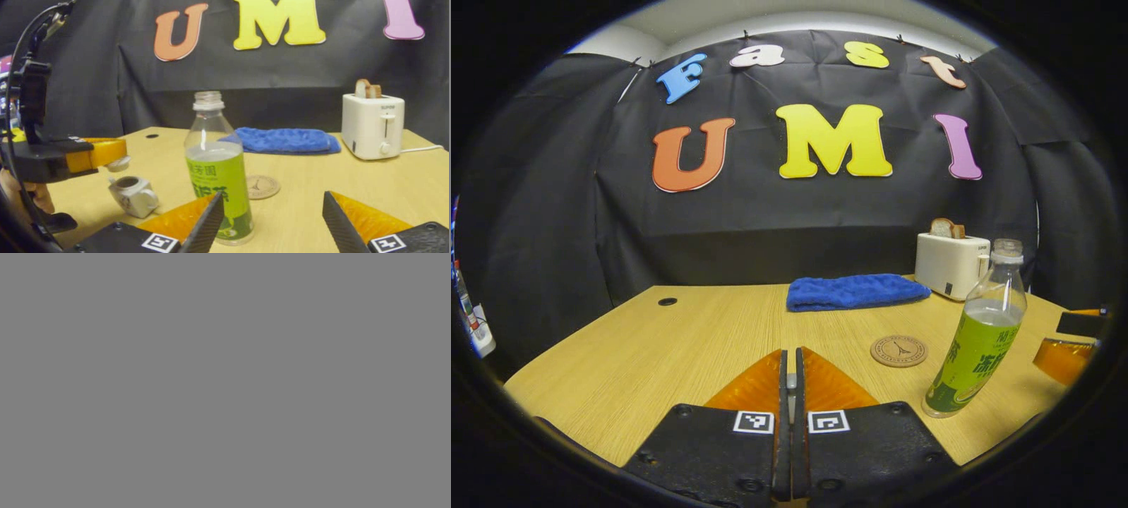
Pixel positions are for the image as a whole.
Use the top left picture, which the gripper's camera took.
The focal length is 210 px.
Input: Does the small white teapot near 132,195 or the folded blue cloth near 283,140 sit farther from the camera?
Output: That's the folded blue cloth.
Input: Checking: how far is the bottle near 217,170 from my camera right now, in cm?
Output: Maybe 19 centimeters.
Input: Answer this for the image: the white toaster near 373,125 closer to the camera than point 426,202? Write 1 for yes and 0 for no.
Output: 0
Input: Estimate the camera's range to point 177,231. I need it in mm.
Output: Point 177,231 sits about 98 millimeters away.
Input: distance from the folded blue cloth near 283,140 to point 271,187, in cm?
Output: Close to 25 centimeters.
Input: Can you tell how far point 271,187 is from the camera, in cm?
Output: It's roughly 36 centimeters from the lens.
